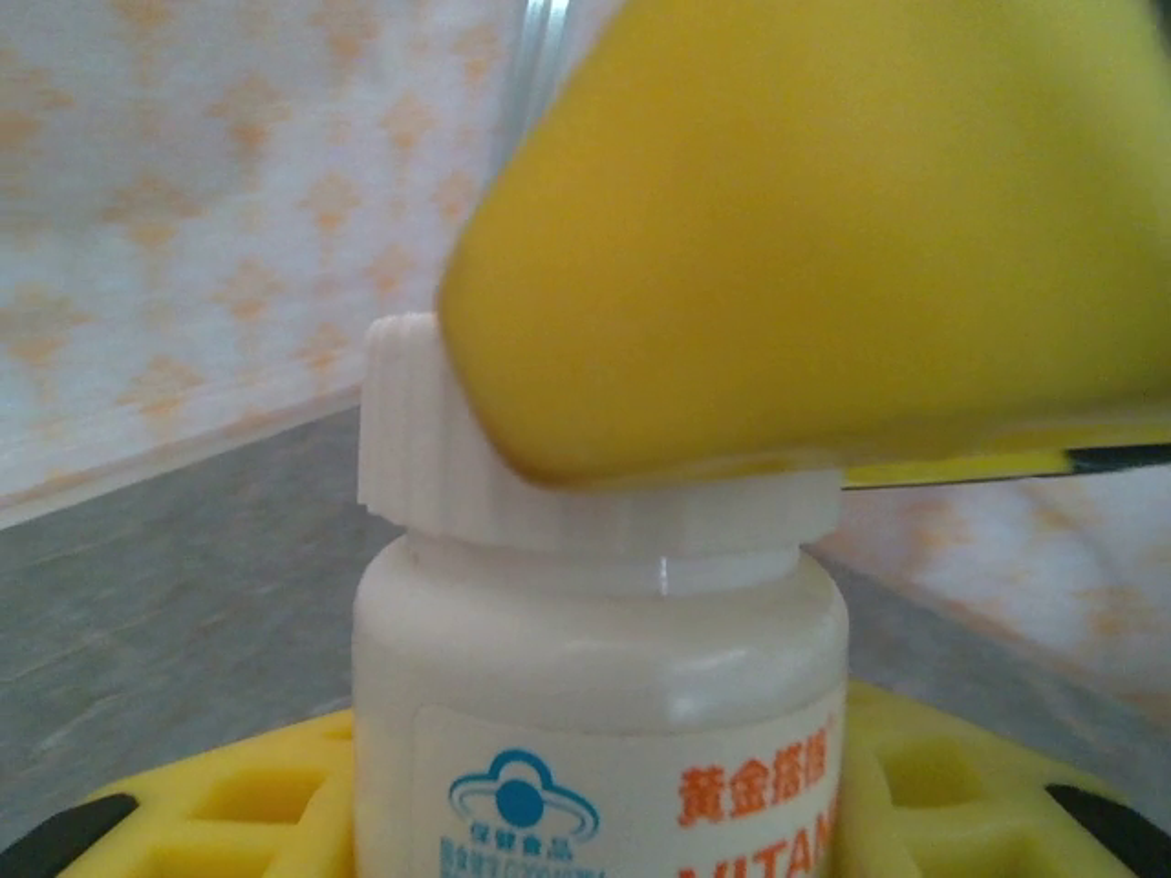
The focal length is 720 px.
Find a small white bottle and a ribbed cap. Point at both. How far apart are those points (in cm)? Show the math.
Small white bottle: pixel (599, 677), depth ≈ 5.1 cm
Ribbed cap: pixel (432, 476), depth ≈ 5.7 cm
Difference across the image ≈ 1.9 cm
Depth difference = 5.7 − 5.1 = 0.6 cm
Distance = √(difference across the image² + depth difference²) = √(1.9² + 0.6²) = 2.0 cm
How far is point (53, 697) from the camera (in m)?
0.33
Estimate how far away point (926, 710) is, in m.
0.07
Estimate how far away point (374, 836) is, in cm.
6.1
